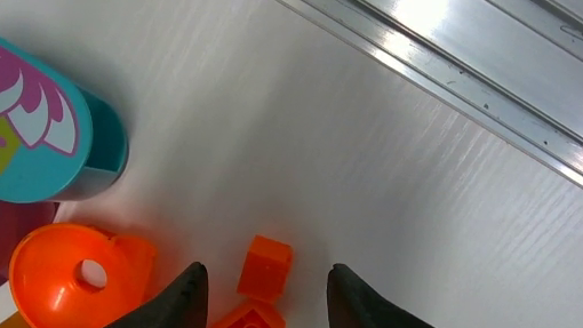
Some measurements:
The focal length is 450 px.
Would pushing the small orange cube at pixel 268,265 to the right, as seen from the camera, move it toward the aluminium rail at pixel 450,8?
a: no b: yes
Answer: b: yes
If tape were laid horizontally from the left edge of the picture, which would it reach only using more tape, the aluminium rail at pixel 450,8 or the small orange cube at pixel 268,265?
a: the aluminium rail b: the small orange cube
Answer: a: the aluminium rail
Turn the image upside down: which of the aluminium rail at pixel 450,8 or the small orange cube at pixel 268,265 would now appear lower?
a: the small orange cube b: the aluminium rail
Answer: b: the aluminium rail
